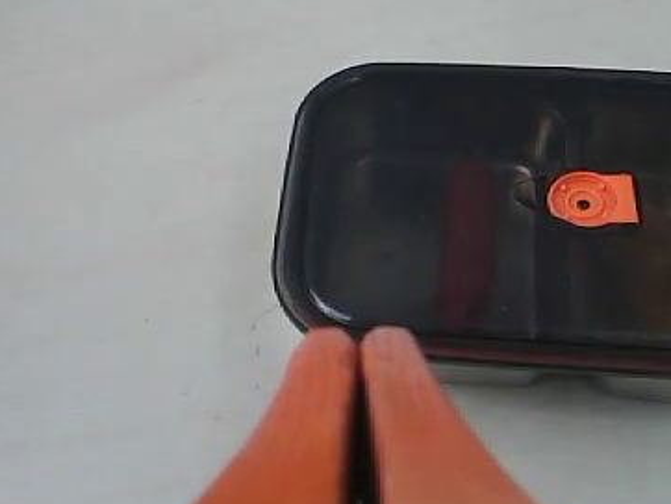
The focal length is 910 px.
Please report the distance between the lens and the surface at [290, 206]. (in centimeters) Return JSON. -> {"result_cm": 40.3}
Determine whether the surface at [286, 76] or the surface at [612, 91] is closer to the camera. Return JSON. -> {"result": "surface at [612, 91]"}
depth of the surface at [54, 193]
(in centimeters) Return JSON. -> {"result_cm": 50.1}
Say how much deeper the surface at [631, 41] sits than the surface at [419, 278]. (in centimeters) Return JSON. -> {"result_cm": 11.6}
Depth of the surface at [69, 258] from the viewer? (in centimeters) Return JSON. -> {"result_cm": 48.1}
